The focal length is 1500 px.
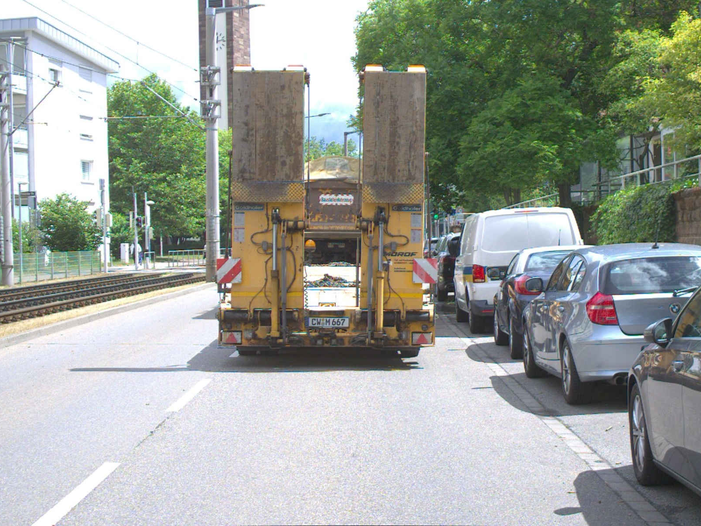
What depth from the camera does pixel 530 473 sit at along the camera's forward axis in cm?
989

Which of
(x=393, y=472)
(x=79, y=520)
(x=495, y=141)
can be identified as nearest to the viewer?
(x=79, y=520)

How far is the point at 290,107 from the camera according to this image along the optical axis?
1690 cm

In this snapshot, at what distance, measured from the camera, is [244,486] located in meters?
9.15

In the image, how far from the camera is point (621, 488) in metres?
9.35

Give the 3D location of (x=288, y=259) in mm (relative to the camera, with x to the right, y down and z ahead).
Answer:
(-705, -44, 16964)

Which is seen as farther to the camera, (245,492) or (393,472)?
(393,472)

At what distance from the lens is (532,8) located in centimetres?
2752

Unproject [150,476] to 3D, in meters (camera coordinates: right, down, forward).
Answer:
(-1.28, 1.36, 9.65)

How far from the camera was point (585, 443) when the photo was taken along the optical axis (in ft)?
37.3

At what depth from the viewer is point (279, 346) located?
56.8 feet

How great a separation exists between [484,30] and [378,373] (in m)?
13.8

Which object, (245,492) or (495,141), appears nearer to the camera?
(245,492)

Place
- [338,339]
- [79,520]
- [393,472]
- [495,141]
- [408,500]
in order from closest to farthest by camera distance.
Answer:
[79,520], [408,500], [393,472], [338,339], [495,141]

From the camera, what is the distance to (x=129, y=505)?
867 cm

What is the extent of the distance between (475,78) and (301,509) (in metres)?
21.4

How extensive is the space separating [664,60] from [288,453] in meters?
17.6

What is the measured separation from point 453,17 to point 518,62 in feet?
14.4

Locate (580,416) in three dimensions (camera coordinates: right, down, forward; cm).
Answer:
(199, 132, 1301)

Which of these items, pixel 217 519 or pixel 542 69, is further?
pixel 542 69

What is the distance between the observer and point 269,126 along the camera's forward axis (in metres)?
16.9

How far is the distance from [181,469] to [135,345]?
11043mm

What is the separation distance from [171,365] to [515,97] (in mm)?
13325
